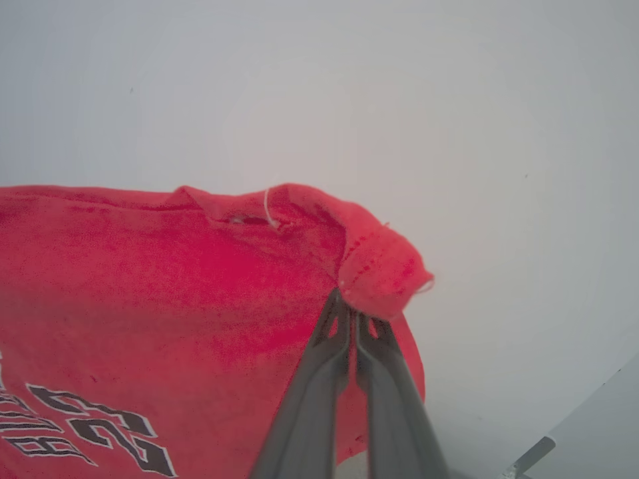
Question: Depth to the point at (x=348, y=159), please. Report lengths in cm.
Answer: 42.3

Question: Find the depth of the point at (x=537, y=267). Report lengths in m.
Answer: 0.362

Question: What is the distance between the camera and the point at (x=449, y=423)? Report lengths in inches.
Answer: 21.1

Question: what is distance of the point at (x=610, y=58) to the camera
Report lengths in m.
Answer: 0.263

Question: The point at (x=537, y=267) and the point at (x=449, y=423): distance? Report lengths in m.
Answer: 0.342

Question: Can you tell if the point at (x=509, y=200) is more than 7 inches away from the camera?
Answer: yes

